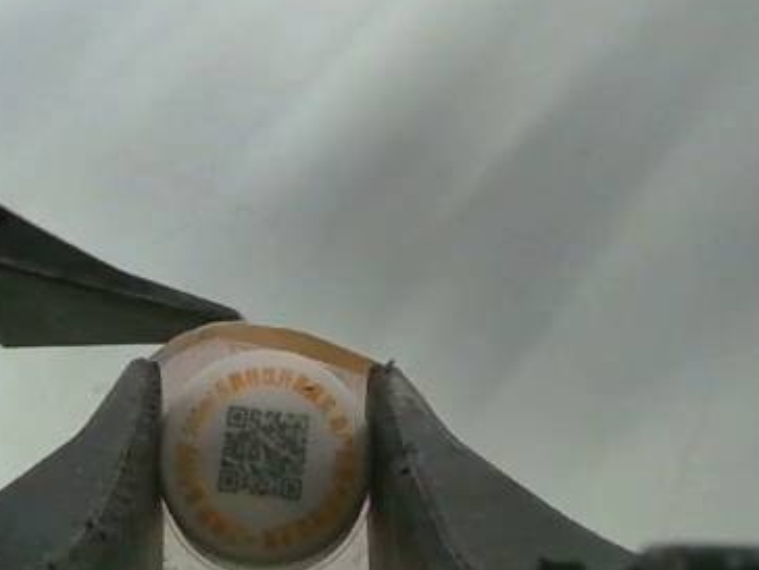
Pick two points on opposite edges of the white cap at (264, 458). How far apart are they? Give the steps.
Actual size ~ 2.8 cm
Opposite edges: (264, 351), (264, 562)
Size in pixels = 562 - 351 = 211 px
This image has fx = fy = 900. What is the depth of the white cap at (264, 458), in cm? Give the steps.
Depth = focal length * actual size / size in pixels = 900 * 2.8 / 211 = 11.9 cm
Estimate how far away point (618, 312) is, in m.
0.476
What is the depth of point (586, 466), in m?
0.433
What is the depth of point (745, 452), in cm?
42.1
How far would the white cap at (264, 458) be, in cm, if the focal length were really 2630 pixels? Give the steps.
Depth = focal length * actual size / size in pixels = 2630 * 2.8 / 211 = 34.9 cm
